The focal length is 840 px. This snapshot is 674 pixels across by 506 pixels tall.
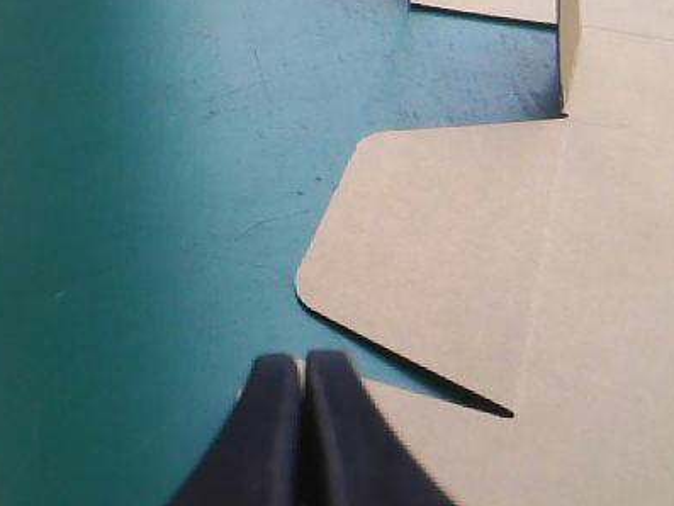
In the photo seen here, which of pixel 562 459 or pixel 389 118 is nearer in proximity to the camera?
pixel 562 459

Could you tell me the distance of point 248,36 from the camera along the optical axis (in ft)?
1.629

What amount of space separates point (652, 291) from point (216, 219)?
0.629 feet

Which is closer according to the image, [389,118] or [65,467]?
[65,467]

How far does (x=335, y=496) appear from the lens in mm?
83

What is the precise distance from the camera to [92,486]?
29.6 centimetres

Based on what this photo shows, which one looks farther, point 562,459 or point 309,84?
point 309,84

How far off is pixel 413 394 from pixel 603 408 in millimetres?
70

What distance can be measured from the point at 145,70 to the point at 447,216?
0.652 ft

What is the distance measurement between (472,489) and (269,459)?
225mm

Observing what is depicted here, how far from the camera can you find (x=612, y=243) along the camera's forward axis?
15.01 inches

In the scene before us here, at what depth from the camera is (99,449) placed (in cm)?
30.5

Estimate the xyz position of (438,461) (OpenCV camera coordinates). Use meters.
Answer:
(0.036, 0.073, 0.305)

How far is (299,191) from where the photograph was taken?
0.402 meters

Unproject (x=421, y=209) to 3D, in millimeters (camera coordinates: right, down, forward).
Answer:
(40, -20, 395)

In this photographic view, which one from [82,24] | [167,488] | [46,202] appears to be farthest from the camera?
[82,24]

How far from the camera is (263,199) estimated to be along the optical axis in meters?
0.398

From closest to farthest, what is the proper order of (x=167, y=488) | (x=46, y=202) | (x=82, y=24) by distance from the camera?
1. (x=167, y=488)
2. (x=46, y=202)
3. (x=82, y=24)

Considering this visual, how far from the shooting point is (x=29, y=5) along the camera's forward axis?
517 mm

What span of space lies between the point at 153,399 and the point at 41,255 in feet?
0.315

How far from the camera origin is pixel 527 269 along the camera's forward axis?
0.370 meters

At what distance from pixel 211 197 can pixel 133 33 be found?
160mm

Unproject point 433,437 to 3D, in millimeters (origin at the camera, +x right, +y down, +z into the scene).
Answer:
(35, 66, 312)
